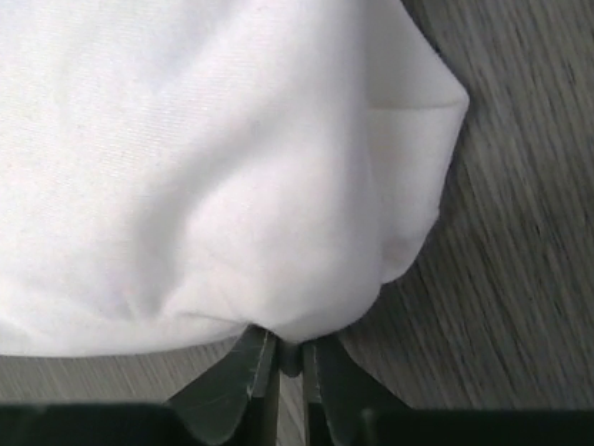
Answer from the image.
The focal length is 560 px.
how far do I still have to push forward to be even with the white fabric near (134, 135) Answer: About 3.0 centimetres.
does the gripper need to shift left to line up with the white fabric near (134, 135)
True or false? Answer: True.
